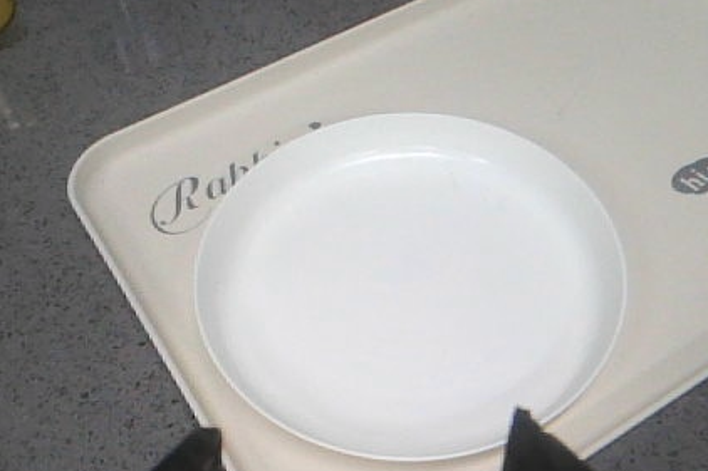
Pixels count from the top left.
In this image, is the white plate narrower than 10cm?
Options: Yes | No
No
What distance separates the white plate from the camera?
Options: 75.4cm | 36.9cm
36.9cm
